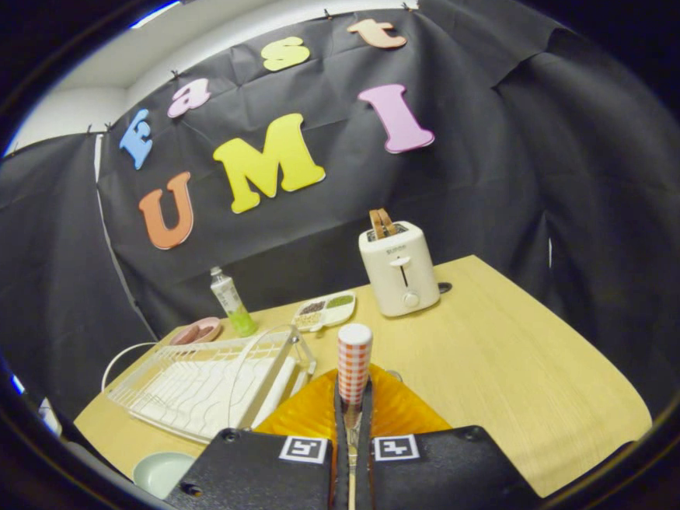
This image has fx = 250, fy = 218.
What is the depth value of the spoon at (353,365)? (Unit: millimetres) 91
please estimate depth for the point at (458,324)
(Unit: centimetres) 36
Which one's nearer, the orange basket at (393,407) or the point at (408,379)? orange basket at (393,407)
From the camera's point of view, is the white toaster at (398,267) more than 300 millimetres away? yes
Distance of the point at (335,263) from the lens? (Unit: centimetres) 79
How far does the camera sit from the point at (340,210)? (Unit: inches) 30
